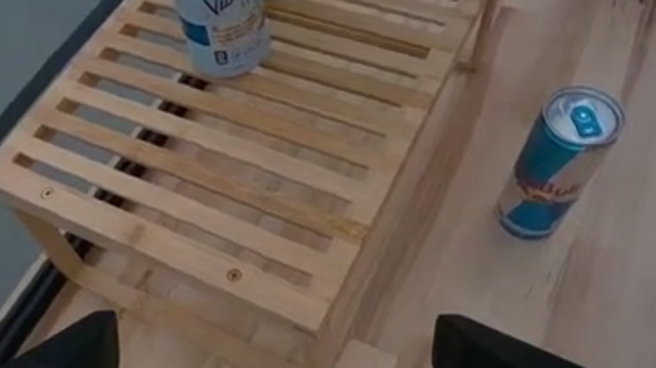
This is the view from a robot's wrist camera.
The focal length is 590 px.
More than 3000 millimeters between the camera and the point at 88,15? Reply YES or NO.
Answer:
NO
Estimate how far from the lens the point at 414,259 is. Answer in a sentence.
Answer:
It's about 525 millimeters away.
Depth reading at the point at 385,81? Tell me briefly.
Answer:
424 millimeters.
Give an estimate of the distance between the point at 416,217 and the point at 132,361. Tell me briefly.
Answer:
Approximately 281 millimeters.
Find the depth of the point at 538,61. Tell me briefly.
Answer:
658 millimeters from the camera.
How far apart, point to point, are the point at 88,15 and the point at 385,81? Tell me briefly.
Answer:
1910 millimeters
